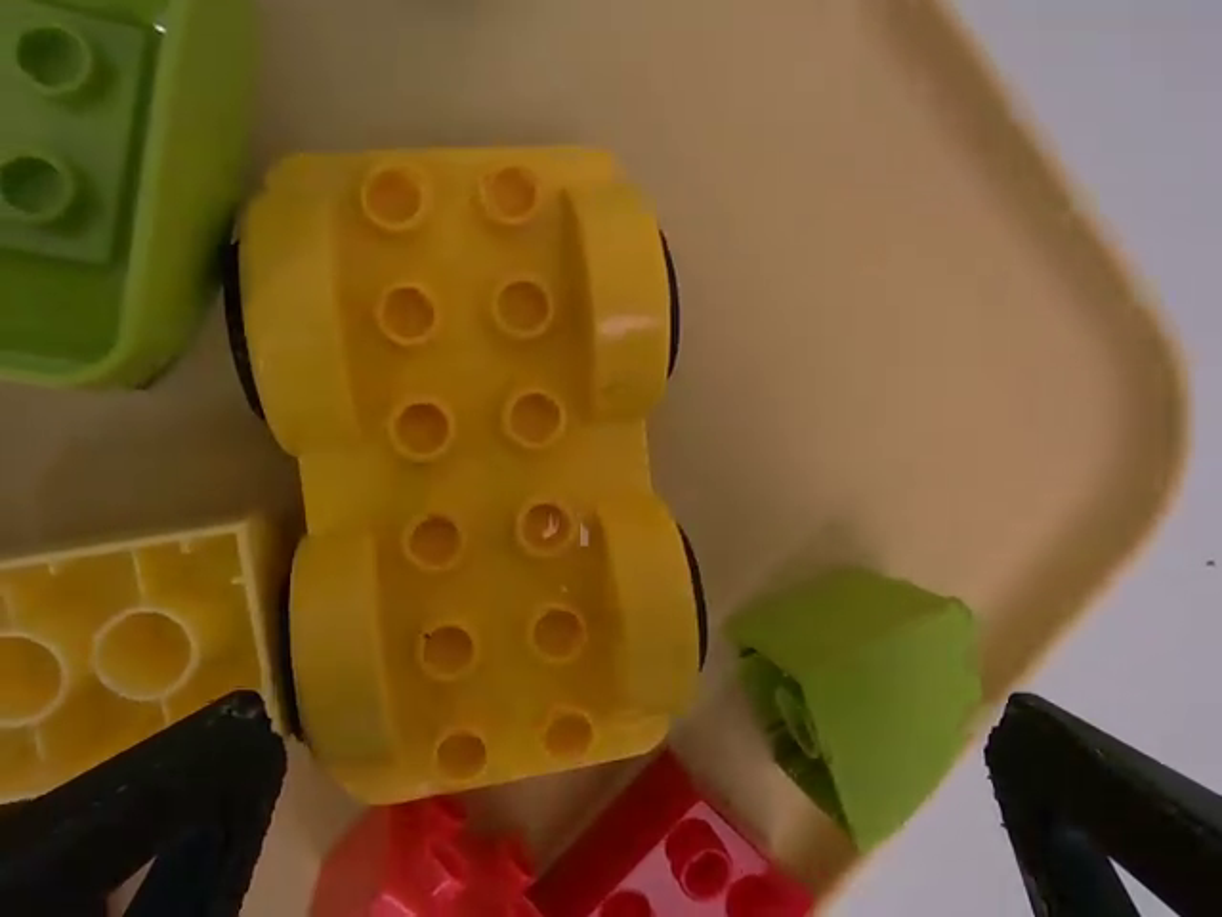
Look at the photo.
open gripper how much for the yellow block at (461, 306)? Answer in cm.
5.0 cm
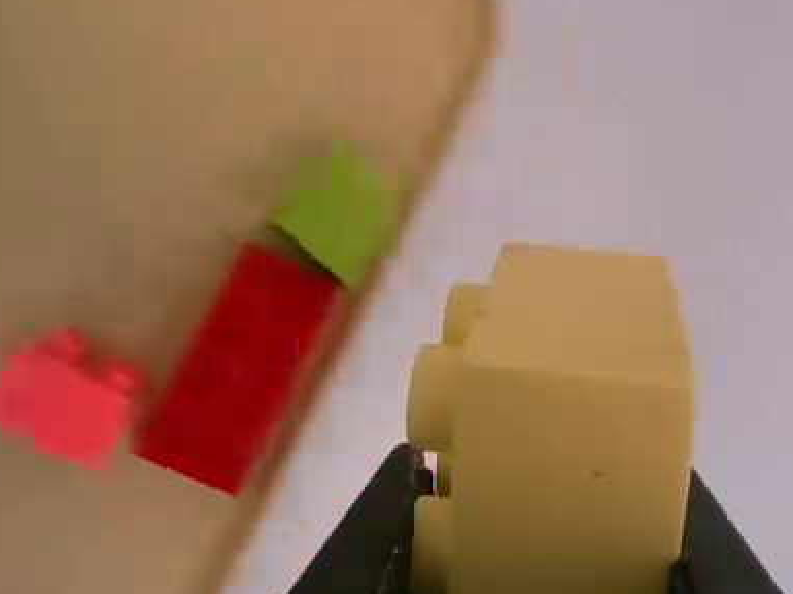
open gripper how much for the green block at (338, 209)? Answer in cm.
3.3 cm
